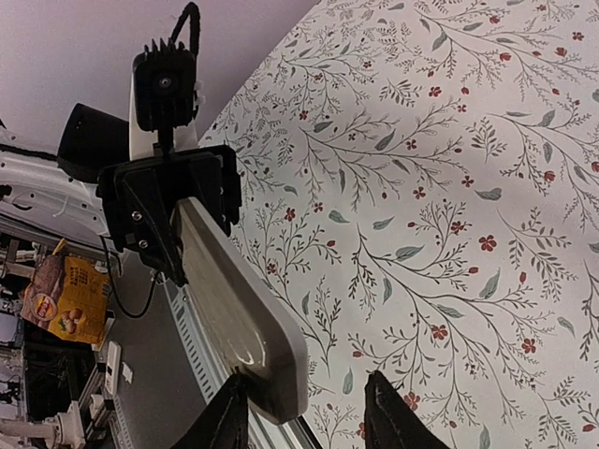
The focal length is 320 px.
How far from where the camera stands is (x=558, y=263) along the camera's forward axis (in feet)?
0.721

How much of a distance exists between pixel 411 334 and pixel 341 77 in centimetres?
37.6

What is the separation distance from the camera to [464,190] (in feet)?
0.974

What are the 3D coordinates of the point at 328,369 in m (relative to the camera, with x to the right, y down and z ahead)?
(0.030, 0.164, 0.330)

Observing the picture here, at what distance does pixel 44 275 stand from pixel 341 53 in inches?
29.61

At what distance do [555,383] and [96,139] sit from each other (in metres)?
0.439

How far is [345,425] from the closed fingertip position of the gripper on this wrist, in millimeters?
266

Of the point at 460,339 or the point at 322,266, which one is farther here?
the point at 322,266

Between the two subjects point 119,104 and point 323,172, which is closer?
point 323,172

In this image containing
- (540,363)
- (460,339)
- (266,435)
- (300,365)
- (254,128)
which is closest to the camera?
(300,365)

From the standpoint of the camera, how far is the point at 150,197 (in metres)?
0.168

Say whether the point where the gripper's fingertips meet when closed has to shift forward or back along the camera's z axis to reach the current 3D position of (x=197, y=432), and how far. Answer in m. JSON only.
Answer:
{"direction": "back", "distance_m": 0.033}

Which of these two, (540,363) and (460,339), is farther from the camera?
(460,339)

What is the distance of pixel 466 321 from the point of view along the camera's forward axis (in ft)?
0.853

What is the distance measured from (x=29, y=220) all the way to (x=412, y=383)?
83.5cm

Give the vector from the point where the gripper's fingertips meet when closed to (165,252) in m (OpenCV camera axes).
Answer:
(-0.070, -0.037, 0.058)

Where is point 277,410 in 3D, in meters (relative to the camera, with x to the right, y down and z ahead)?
(-0.008, 0.061, 0.091)

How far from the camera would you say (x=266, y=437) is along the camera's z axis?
34.7 cm

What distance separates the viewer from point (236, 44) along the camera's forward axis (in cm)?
61.4

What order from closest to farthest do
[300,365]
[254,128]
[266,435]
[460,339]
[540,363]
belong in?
[300,365] → [540,363] → [460,339] → [266,435] → [254,128]

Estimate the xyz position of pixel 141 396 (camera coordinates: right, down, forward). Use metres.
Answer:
(-0.332, 0.362, 0.543)

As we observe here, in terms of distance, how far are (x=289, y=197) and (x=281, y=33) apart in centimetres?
44.6

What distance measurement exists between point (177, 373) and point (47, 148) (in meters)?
0.535

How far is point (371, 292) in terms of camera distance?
32.9cm

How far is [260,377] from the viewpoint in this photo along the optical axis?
0.289 feet

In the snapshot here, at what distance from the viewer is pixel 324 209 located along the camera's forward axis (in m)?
0.400

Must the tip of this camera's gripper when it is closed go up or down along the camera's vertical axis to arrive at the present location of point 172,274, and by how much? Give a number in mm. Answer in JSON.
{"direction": "up", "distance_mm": 26}
